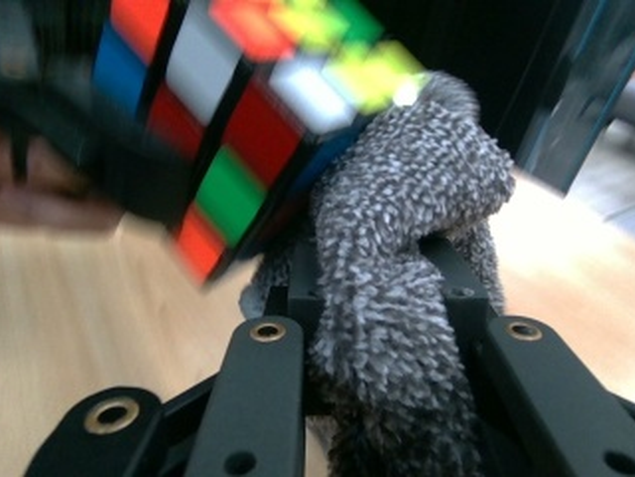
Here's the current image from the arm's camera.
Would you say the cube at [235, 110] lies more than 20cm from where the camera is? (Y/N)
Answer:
N
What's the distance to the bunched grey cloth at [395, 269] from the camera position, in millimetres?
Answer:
about 78mm
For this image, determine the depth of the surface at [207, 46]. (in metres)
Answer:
about 0.08m
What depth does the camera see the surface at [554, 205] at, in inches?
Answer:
about 19in
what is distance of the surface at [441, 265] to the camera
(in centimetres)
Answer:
about 8cm
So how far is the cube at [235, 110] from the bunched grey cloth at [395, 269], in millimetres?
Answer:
about 43mm
